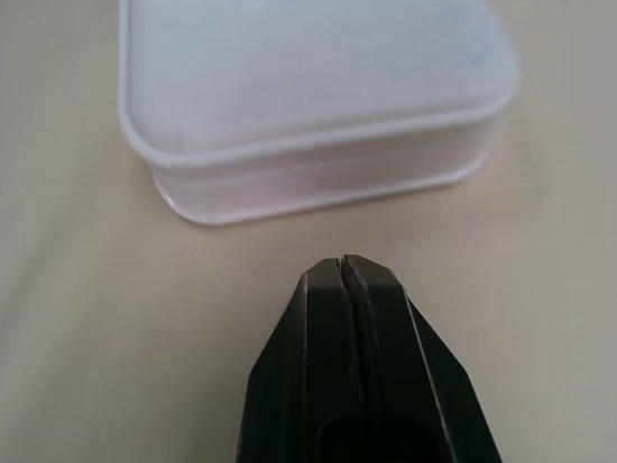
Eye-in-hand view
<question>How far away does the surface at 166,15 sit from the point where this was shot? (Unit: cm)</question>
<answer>~10.8 centimeters.</answer>
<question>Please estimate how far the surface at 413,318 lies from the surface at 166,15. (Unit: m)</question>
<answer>~0.092 meters.</answer>
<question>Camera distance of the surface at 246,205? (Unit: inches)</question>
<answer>~4.3 inches.</answer>
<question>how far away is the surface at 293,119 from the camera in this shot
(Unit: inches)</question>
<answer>~3.6 inches.</answer>
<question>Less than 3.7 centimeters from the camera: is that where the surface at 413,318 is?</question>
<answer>No.</answer>
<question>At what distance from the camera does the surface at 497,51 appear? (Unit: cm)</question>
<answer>~9.8 centimeters.</answer>
